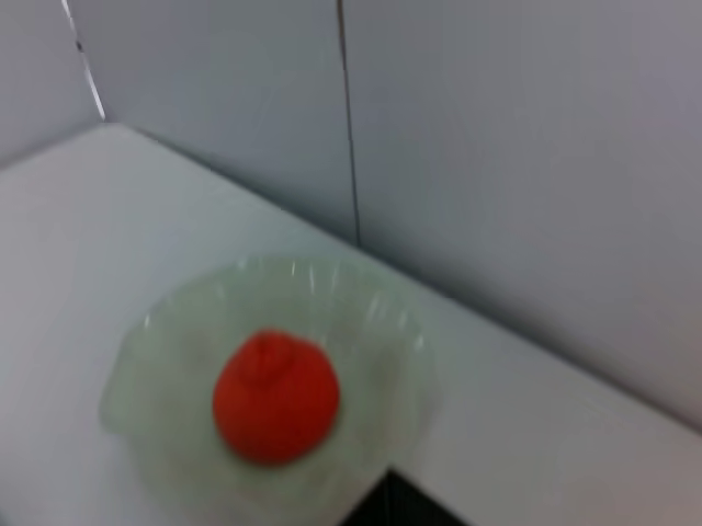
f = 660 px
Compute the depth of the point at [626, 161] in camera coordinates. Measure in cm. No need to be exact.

Its depth is about 40 cm.

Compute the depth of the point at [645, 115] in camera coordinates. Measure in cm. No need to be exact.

Its depth is about 38 cm.

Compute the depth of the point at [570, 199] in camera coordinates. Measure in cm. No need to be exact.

Its depth is about 44 cm.

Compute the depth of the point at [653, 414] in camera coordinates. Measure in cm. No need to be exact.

Its depth is about 46 cm.

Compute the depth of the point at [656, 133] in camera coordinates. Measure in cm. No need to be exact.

Its depth is about 38 cm.

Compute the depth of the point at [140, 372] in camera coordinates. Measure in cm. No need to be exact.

Its depth is about 46 cm.

